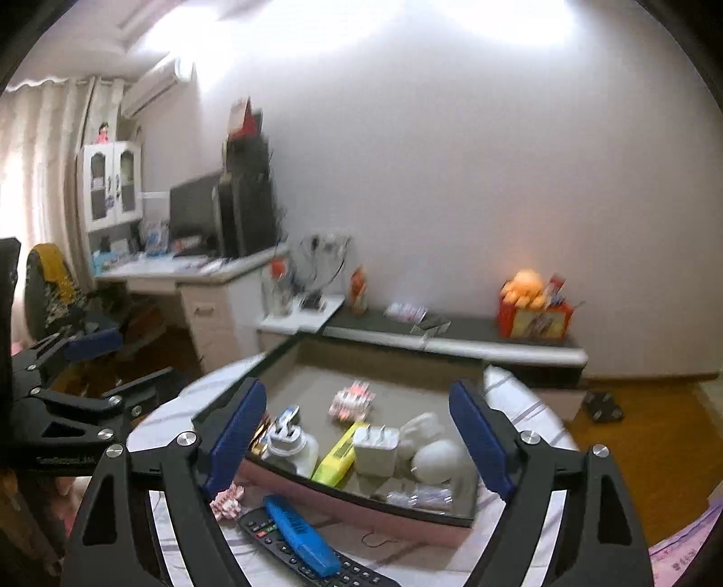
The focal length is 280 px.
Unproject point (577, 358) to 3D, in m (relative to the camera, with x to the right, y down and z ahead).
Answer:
(0.913, 0.203, 0.871)

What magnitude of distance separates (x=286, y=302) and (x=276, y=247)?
31.3 centimetres

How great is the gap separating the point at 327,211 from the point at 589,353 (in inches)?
65.42

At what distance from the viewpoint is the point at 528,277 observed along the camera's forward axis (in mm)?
1000

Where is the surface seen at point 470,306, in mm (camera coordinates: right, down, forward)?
(563, -15, 1300)

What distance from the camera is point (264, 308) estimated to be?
128.6 cm

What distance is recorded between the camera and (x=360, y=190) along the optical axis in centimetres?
123.7

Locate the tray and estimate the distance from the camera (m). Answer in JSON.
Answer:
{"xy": [362, 501], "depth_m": 0.170}

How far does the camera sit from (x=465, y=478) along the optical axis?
212mm

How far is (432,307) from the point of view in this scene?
4.457 feet

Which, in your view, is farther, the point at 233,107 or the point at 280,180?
the point at 280,180

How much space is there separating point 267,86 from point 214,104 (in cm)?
42.3

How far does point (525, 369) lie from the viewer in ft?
3.157

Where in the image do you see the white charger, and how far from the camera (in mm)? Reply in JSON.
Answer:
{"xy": [376, 450], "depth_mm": 224}

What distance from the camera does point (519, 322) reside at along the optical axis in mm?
1041

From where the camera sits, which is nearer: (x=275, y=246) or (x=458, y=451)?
(x=458, y=451)

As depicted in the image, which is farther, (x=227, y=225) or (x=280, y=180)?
(x=280, y=180)

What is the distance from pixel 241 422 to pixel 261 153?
1390mm

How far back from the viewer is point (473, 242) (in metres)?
1.181

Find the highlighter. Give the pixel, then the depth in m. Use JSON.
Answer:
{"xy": [340, 453], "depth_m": 0.254}
